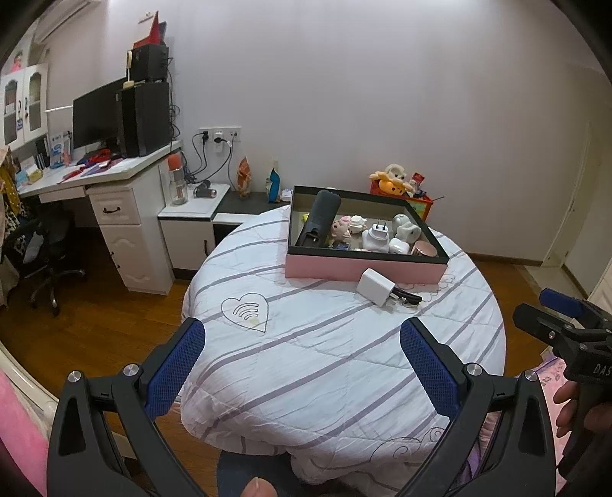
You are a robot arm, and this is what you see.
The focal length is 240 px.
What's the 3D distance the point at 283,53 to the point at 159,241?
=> Around 116.1 cm
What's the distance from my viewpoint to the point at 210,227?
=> Around 105.8 cm
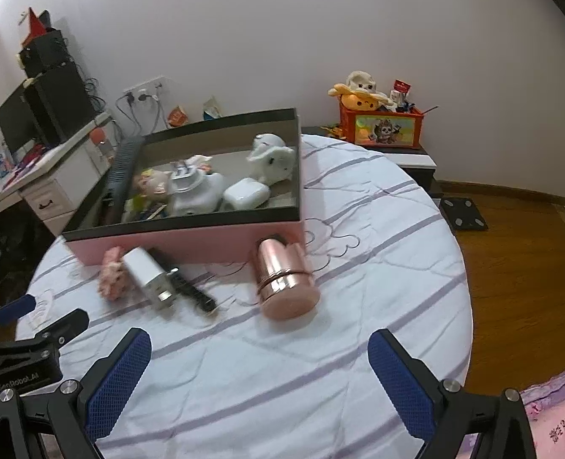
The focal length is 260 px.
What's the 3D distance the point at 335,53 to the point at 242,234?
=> Around 107.6 cm
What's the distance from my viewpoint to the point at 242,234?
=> Around 20.9 cm
